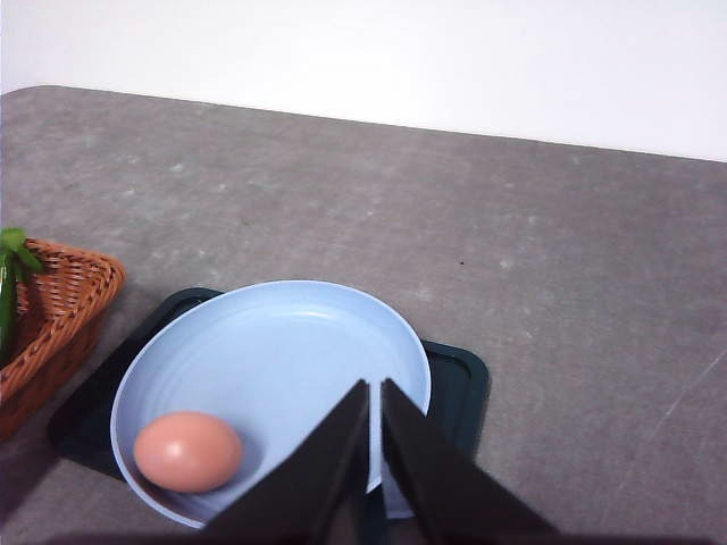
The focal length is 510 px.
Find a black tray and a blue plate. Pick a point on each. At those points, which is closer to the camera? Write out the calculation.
Black tray: pixel (80, 437), depth ≈ 33.3 cm
Blue plate: pixel (264, 358), depth ≈ 37.9 cm
Comparison: 33.3 < 37.9
Closer: black tray
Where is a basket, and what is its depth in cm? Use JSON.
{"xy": [72, 284], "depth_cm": 39.9}
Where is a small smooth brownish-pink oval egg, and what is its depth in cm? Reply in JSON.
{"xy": [187, 451], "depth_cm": 28.1}
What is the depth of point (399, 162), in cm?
64.7
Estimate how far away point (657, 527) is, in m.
0.29
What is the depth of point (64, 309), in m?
0.41
